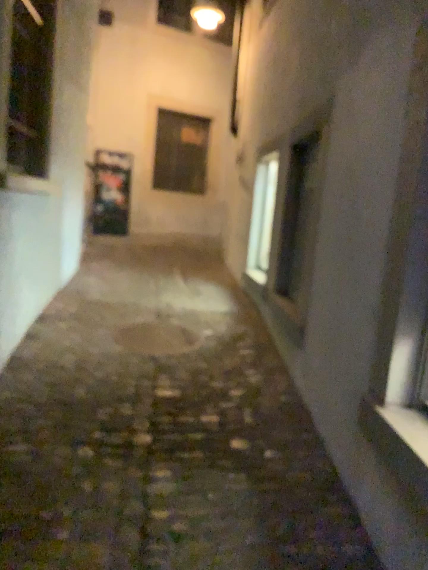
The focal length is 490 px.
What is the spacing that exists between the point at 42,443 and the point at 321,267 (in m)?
1.65

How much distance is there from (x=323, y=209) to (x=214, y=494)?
1581 millimetres

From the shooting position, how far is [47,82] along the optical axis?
392 cm

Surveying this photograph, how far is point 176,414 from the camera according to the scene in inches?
101

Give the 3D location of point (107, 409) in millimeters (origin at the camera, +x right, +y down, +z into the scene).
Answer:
(-555, 685, 2543)

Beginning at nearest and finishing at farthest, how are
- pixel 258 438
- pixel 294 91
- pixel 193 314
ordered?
1. pixel 258 438
2. pixel 294 91
3. pixel 193 314

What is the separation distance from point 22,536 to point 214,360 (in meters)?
1.88

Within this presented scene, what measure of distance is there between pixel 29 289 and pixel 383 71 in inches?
103

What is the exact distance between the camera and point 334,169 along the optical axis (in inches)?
99.7

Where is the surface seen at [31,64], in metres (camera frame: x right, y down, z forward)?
(-1.29, -1.52, 3.46)

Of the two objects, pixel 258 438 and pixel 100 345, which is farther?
pixel 100 345

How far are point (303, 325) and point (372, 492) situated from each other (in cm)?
133

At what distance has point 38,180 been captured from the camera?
339cm

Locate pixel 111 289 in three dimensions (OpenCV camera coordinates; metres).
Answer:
(-1.03, 0.11, 4.91)

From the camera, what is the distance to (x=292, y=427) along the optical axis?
2504 millimetres

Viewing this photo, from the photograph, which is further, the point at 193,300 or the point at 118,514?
the point at 193,300

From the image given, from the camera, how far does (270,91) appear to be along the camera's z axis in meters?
4.68

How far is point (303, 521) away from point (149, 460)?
2.30 ft

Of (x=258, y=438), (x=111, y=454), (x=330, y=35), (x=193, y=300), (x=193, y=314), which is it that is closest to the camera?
(x=111, y=454)

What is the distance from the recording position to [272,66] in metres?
4.61

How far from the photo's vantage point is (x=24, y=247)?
326cm

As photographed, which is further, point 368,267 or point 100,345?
point 100,345

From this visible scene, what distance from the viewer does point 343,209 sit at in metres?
2.33
